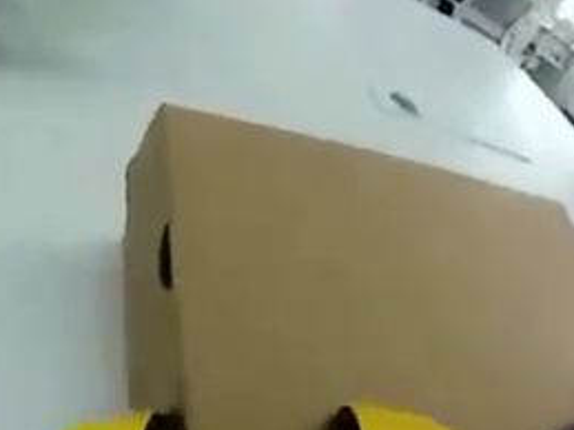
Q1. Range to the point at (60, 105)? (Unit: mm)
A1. Estimated at 289 millimetres.

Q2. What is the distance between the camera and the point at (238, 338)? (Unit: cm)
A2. Its depth is about 12.7 centimetres.

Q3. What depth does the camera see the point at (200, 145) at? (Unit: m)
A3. Close to 0.169 metres.

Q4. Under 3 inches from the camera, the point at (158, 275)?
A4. No.

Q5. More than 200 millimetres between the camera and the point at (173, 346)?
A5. No.

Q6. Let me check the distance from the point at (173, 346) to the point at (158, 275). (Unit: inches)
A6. It comes to 1.1 inches.

